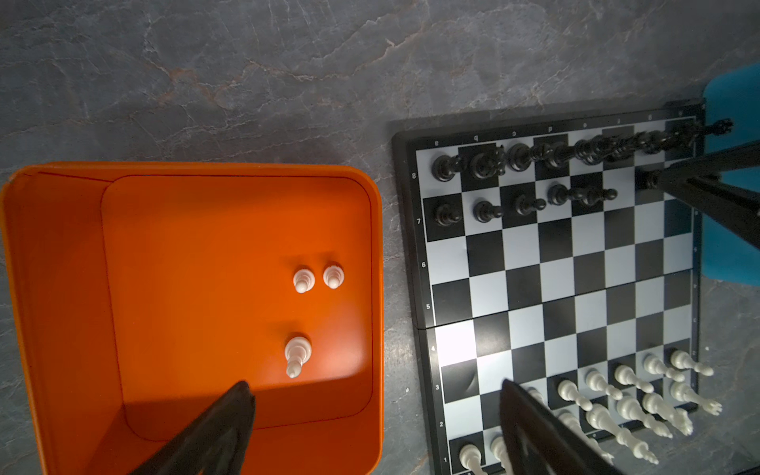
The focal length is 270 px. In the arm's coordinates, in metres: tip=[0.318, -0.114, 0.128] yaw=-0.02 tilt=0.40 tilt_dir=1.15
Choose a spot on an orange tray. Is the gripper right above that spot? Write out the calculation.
Orange tray: at (154, 256)
Spot straight below the gripper: (350, 295)
Error right in the image ≈ -0.137 m
Error up in the image ≈ 0.033 m
Image right, in the arm's axes = (cos(yaw), sin(yaw)) = (cos(-0.02), sin(-0.02)) = (1.000, -0.020)
Image up, in the arm's axes = (-sin(yaw), cos(yaw)) = (0.020, 1.000)
Move = error right × image right + error up × image up = -0.137 × (1.000, -0.020) + 0.033 × (0.020, 1.000) = (-0.136, 0.036) m
Target = tip + move = (0.318, -0.114) + (-0.136, 0.036) = (0.182, -0.078) m
Distance to move = √((-0.136)² + 0.036²) = 0.141 m
Lined up (within 0.02 m)? 0.141 ≥ 0.02, so no
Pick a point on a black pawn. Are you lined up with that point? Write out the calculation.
Black pawn: at (487, 211)
Spot straight below the gripper: (350, 295)
Error right in the image ≈ 0.097 m
Error up in the image ≈ 0.061 m
Image right, in the arm's axes = (cos(yaw), sin(yaw)) = (cos(-0.02), sin(-0.02)) = (1.000, -0.020)
Image up, in the arm's axes = (-sin(yaw), cos(yaw)) = (0.020, 1.000)
Move = error right × image right + error up × image up = 0.097 × (1.000, -0.020) + 0.061 × (0.020, 1.000) = (0.098, 0.059) m
Target = tip + move = (0.318, -0.114) + (0.098, 0.059) = (0.416, -0.055) m
Distance to move = √(0.098² + 0.059²) = 0.114 m
Lined up (within 0.02 m)? 0.114 ≥ 0.02, so no
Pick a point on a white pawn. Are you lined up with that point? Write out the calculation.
White pawn: at (682, 393)
Spot straight below the gripper: (350, 295)
Error right in the image ≈ 0.309 m
Error up in the image ≈ -0.098 m
Image right, in the arm's axes = (cos(yaw), sin(yaw)) = (cos(-0.02), sin(-0.02)) = (1.000, -0.020)
Image up, in the arm's axes = (-sin(yaw), cos(yaw)) = (0.020, 1.000)
Move = error right × image right + error up × image up = 0.309 × (1.000, -0.020) + (-0.098) × (0.020, 1.000) = (0.307, -0.104) m
Target = tip + move = (0.318, -0.114) + (0.307, -0.104) = (0.625, -0.218) m
Distance to move = √(0.307² + (-0.104)²) = 0.324 m
Lined up (within 0.02 m)? 0.324 ≥ 0.02, so no
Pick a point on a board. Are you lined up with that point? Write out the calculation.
Board: at (552, 294)
Spot straight below the gripper: (350, 295)
Error right in the image ≈ 0.169 m
Error up in the image ≈ -0.004 m
Image right, in the arm's axes = (cos(yaw), sin(yaw)) = (cos(-0.02), sin(-0.02)) = (1.000, -0.020)
Image up, in the arm's axes = (-sin(yaw), cos(yaw)) = (0.020, 1.000)
Move = error right × image right + error up × image up = 0.169 × (1.000, -0.020) + (-0.004) × (0.020, 1.000) = (0.169, -0.007) m
Target = tip + move = (0.318, -0.114) + (0.169, -0.007) = (0.487, -0.121) m
Distance to move = √(0.169² + (-0.007)²) = 0.169 m
Lined up (within 0.02 m)? 0.169 ≥ 0.02, so no
